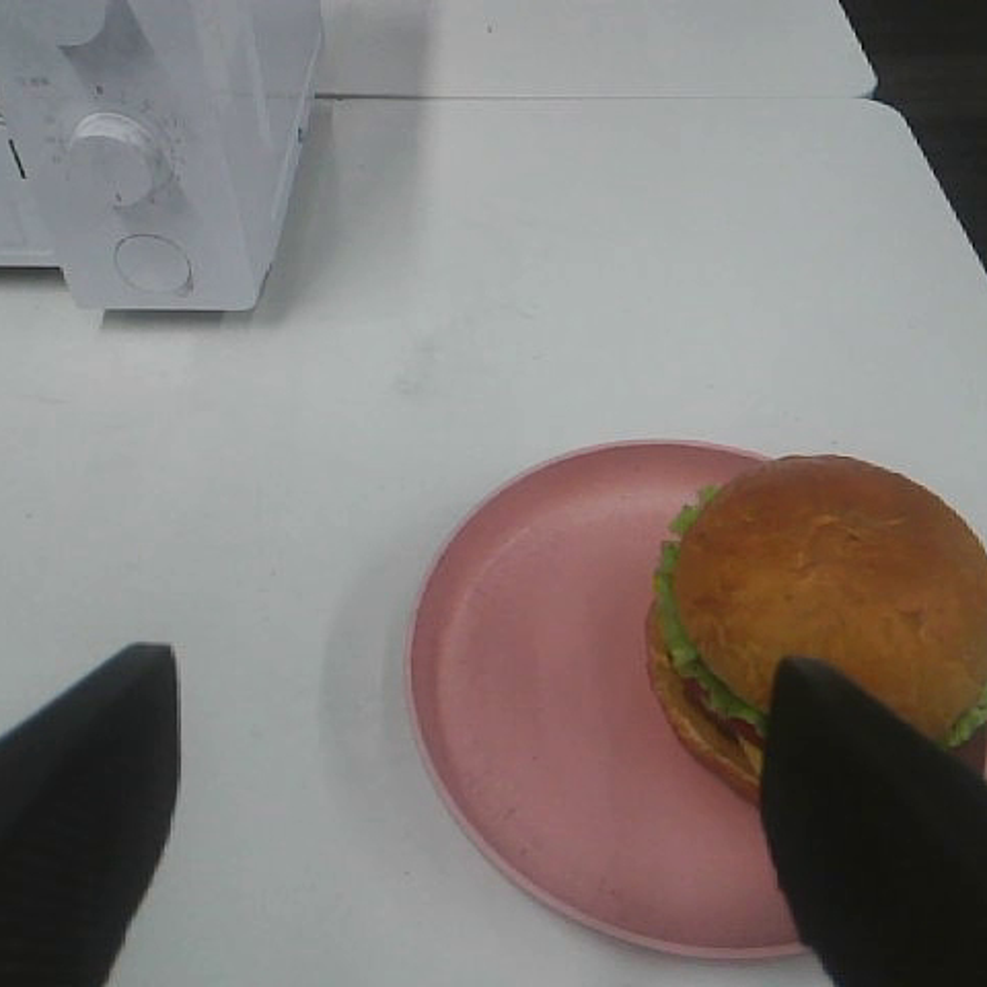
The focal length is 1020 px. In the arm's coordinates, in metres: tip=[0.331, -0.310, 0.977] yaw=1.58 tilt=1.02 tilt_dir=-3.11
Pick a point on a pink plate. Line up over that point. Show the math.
Pink plate: pixel (533, 700)
Spot straight below the gripper: below the picture
Offset right in the picture: about 0.015 m
Offset up in the picture: about 0.114 m
Picture right, in the arm's axes = (cos(yaw), sin(yaw)) = (cos(1.58), sin(1.58)) = (-0.009, 1.000)
Picture up, in the arm's axes = (-sin(yaw), cos(yaw)) = (-1.000, -0.009)
Move = offset right * picture right + offset up * picture up = 0.015 * (-0.009, 1.000) + 0.114 * (-1.000, -0.009) = (-0.114, 0.014) m
New position = tip + move = (0.331, -0.310) + (-0.114, 0.014) = (0.217, -0.296) m
Distance to move = sqrt((-0.114)^2 + 0.014^2) = 0.115 m
Lined up before moving (within 0.02 m)? 0.115 >= 0.02, so no
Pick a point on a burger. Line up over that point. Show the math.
Burger: pixel (827, 585)
Spot straight below the gripper: below the picture
Offset right in the picture: about 0.101 m
Offset up in the picture: about 0.107 m
Picture right, in the arm's axes = (cos(yaw), sin(yaw)) = (cos(1.58), sin(1.58)) = (-0.009, 1.000)
Picture up, in the arm's axes = (-sin(yaw), cos(yaw)) = (-1.000, -0.009)
Move = offset right * picture right + offset up * picture up = 0.101 * (-0.009, 1.000) + 0.107 * (-1.000, -0.009) = (-0.108, 0.100) m
New position = tip + move = (0.331, -0.310) + (-0.108, 0.100) = (0.223, -0.210) m
Distance to move = sqrt((-0.108)^2 + 0.100^2) = 0.147 m
Lined up before moving (within 0.02 m)? 0.147 >= 0.02, so no
